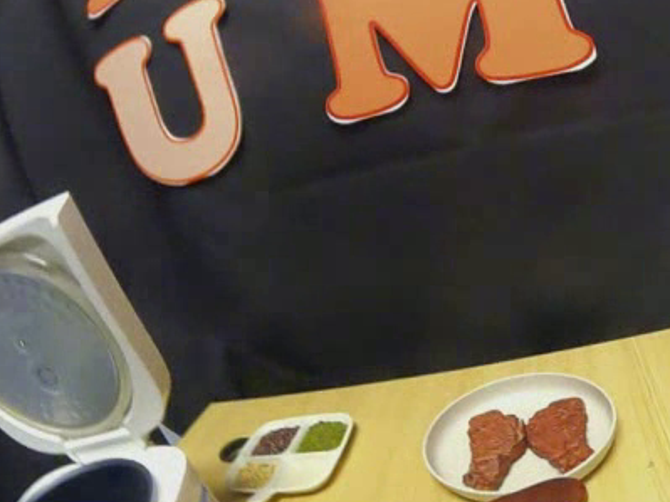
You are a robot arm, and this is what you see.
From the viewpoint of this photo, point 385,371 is 33.9 inches away.
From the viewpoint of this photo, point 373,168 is 29.0 inches away.
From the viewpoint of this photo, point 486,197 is 27.2 inches away.
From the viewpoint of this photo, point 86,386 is 17.7 inches away.
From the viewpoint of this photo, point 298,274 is 33.5 inches away.
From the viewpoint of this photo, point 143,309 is 40.6 inches away.
